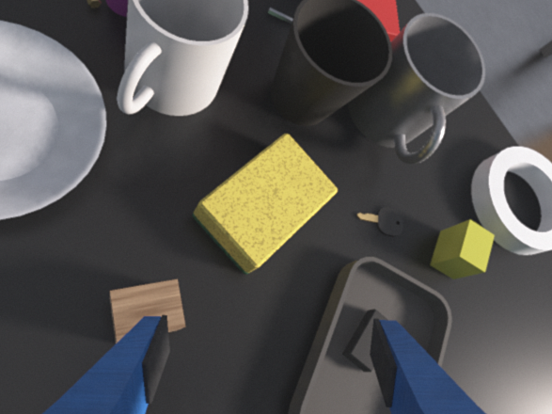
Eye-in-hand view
distance between the sponge seen at 264,203 and the mug seen at 179,60: 119 mm
far object the plate seen at 29,120 vs the block seen at 146,305: the plate
more remote of the sponge seen at 264,203 and the cup seen at 336,51: the cup
the plate seen at 29,120 ↔ the cup seen at 336,51 distance: 259 mm
